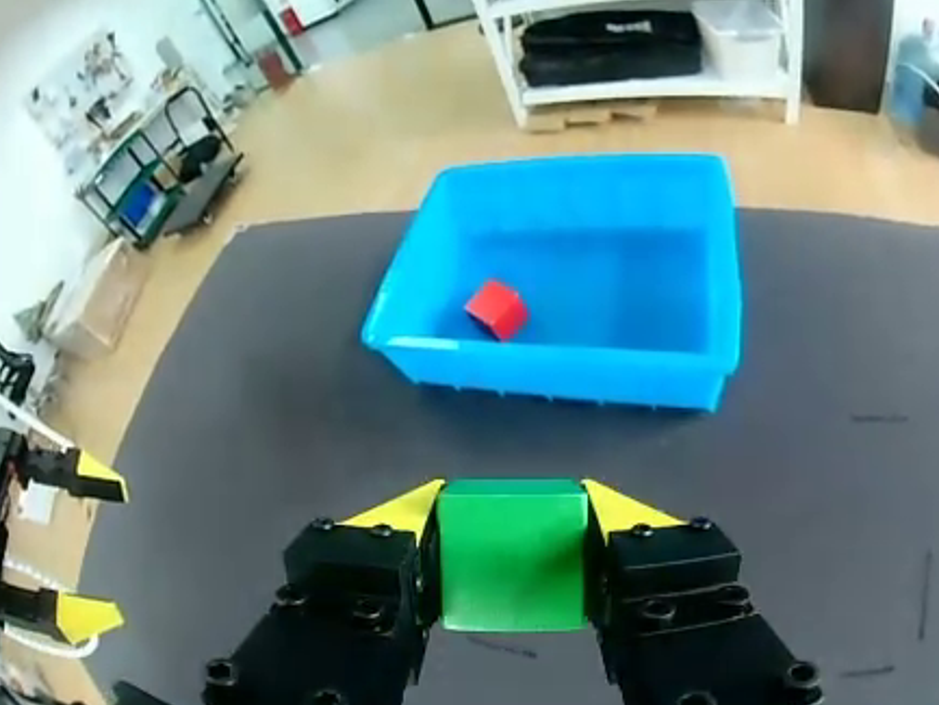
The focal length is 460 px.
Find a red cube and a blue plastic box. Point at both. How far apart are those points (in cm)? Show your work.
Red cube: at (497, 304), depth: about 32.1 cm
Blue plastic box: at (612, 246), depth: about 36.2 cm
Offset across the image: about 10.1 cm
Depth offset = 36.2 - 32.1 = 4.1 cm
Straight-line distance = sqrt(offset across the image^2 + depth offset^2) = sqrt(10.1^2 + 4.1^2) = 10.9 cm
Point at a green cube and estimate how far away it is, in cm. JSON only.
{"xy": [512, 534], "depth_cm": 9.1}
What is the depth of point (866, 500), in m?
0.205
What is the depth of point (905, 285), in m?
0.267
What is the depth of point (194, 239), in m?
2.261
